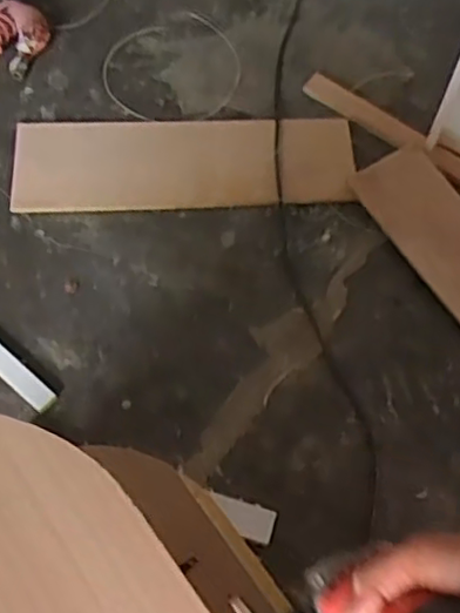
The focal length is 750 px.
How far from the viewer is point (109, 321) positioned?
138.1 centimetres

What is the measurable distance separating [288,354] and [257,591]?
25.14 inches

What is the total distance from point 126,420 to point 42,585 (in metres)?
0.78

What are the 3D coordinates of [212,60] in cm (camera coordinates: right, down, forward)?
(-3.6, -53.4, 167.5)

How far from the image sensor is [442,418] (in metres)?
1.33

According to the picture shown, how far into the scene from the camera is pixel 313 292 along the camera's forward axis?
1.42 meters

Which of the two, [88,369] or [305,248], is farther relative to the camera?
[305,248]

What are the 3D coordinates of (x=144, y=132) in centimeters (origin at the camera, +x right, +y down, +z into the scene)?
(-17.1, -35.1, 155.1)

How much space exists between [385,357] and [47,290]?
64.2 centimetres

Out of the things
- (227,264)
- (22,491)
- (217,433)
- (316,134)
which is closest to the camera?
(22,491)

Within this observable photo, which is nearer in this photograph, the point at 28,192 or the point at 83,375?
the point at 83,375

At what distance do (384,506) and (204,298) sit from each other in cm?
49.2

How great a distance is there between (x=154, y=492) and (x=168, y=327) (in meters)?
0.59

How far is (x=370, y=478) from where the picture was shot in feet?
4.13

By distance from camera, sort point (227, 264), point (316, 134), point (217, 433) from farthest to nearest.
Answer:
point (316, 134) > point (227, 264) > point (217, 433)

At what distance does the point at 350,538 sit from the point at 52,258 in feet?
2.48

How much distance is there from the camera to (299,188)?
1.53 metres

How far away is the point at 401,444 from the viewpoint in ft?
4.26

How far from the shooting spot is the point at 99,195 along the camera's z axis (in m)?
1.51

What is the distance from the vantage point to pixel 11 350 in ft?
4.45

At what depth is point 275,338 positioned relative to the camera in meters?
1.38

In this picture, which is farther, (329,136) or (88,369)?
(329,136)

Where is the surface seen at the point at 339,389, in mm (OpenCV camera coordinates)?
(199, 151, 1352)
